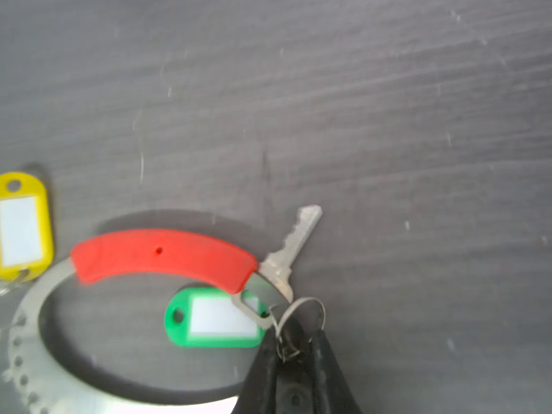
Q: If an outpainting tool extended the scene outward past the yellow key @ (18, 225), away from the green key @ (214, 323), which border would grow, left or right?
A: left
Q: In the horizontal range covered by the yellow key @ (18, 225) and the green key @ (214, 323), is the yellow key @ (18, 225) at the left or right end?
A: left
